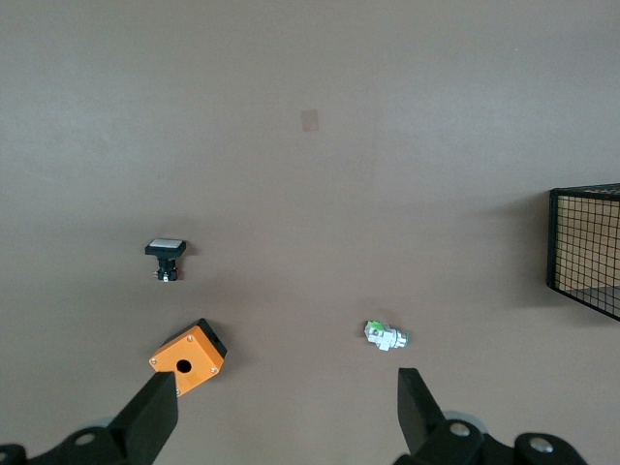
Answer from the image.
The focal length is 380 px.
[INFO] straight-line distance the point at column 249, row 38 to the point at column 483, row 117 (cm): 35.6
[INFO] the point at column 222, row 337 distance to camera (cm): 60.1
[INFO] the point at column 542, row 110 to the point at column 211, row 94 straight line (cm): 48.4
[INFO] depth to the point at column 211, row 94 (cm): 53.4
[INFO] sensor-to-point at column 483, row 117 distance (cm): 54.8
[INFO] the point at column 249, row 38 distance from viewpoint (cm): 52.1
